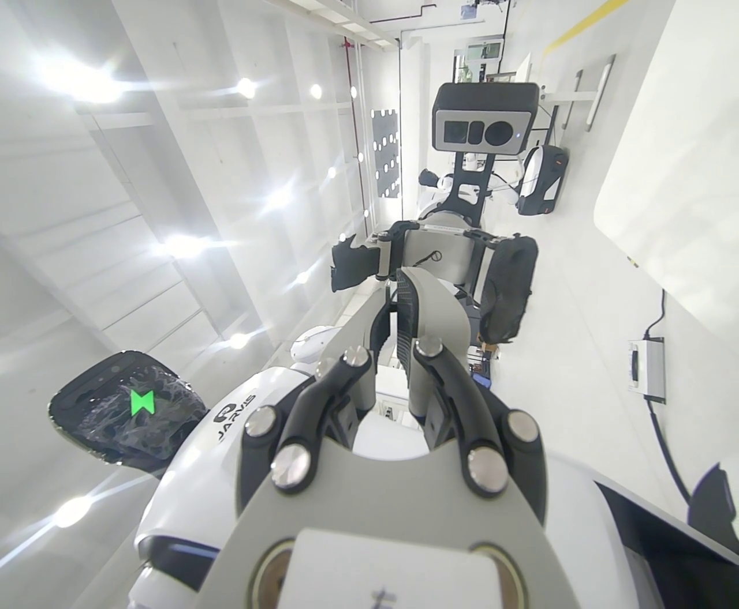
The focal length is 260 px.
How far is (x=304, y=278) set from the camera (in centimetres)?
590.8

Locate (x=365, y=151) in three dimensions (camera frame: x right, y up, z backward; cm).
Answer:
(-72.9, 374.9, -719.5)

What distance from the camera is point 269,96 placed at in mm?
4346

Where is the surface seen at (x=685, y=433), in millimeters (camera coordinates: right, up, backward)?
(1166, -593, -1016)

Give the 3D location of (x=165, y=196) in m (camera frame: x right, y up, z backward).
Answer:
(-2.735, 1.072, -3.119)

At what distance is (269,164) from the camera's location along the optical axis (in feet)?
14.583

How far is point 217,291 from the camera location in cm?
397.2

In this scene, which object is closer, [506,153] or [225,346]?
[506,153]

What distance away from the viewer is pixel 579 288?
77.23 inches

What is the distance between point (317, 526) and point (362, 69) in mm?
8478

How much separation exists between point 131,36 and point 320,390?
13.787ft

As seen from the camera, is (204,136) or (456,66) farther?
(456,66)

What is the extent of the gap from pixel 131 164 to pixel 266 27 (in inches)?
132.77

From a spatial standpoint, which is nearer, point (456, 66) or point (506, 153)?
point (506, 153)

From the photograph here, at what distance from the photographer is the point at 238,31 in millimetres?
3729

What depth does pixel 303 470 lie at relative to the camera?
6.3 cm

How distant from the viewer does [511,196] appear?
273.5 cm

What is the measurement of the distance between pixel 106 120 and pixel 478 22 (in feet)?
22.933

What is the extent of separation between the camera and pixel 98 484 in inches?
107.22

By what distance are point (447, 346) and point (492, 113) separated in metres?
0.196

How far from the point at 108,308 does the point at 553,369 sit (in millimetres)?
4269

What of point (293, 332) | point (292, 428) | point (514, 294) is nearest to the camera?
point (292, 428)

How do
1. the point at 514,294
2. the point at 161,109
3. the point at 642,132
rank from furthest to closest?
the point at 161,109
the point at 642,132
the point at 514,294
